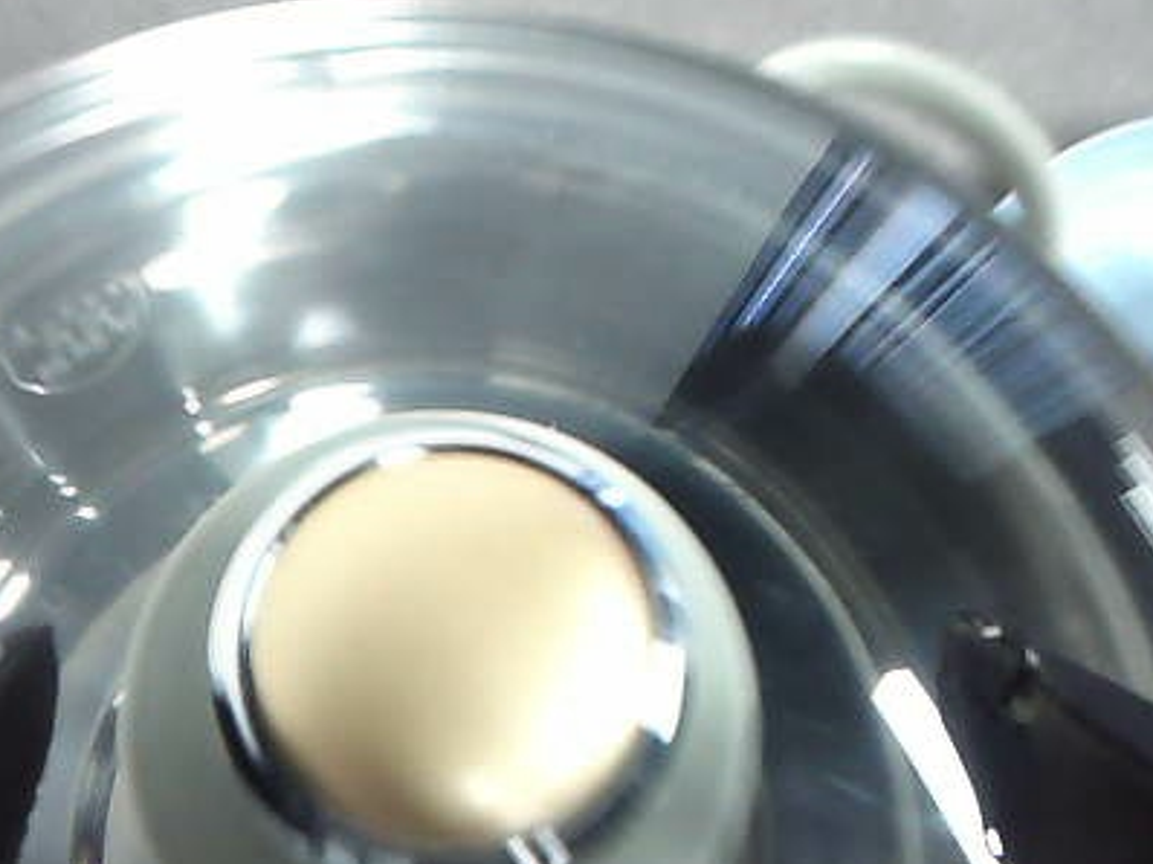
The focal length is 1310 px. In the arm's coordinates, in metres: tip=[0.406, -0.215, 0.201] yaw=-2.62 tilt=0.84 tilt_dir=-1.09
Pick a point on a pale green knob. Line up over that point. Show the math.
Pale green knob: at (459, 656)
Where the gripper would land: (504, 662)
Offset right in the picture ≈ -0.005 m
Offset up in the picture ≈ -0.001 m
Picture right, in the arm's axes = (cos(yaw), sin(yaw)) = (cos(-2.62), sin(-2.62)) = (-0.867, -0.498)
Picture up, in the arm's axes = (-sin(yaw), cos(yaw)) = (0.498, -0.867)
Move = offset right × picture right + offset up × picture up = -0.005 × (-0.867, -0.498) + (-0.001) × (0.498, -0.867) = (0.004, 0.003) m
Goal = tip + move = (0.406, -0.215) + (0.004, 0.003) = (0.410, -0.212) m
Length of the move = √(0.004² + 0.003²) = 0.005 m
Lined up before moving (within 0.02 m)? 0.005 < 0.02, so yes
